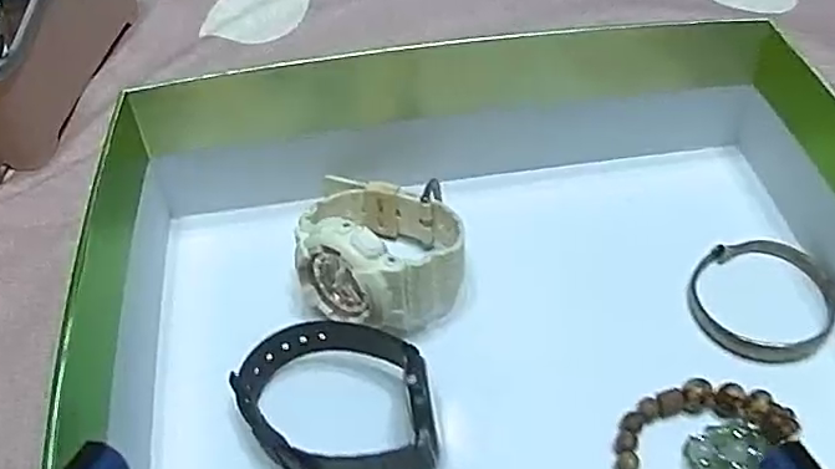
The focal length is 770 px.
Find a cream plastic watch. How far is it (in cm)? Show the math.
Pixel: (380, 251)
Edges: (295, 253), (462, 258)
Span in pixels = √((462 - 295)² + (258 - 253)²) = 167 px
Actual span ≈ 6.0 cm
Distance from the camera = focal length · actual span / span in pixels = 770 · 6.0 / 167 = 27.7 cm
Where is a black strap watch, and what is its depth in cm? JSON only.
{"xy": [298, 341], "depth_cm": 26.7}
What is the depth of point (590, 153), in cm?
34.1
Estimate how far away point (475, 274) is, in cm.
30.3
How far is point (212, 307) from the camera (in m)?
0.29
